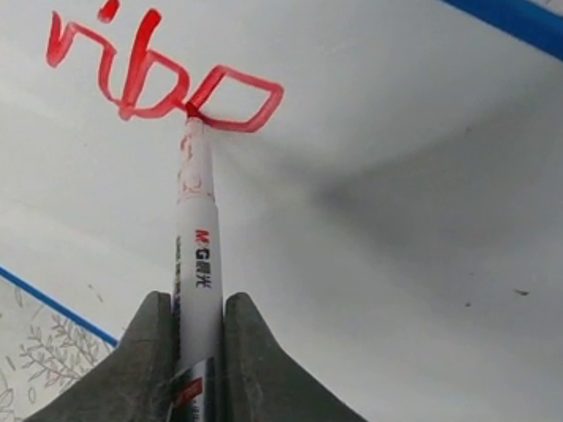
Report the depth value at the surface at 381,327.
A: 39.0 cm B: 20.1 cm C: 10.3 cm D: 5.3 cm
B
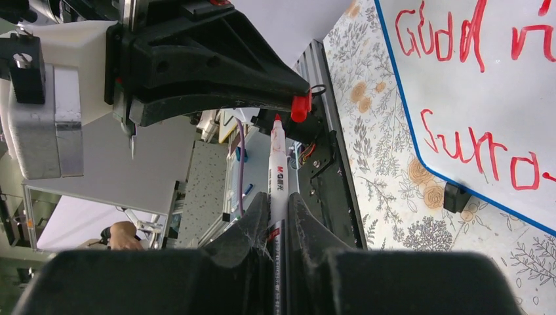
Report the depth value at the surface at 191,225.
A: 221.5 cm B: 445.0 cm
A
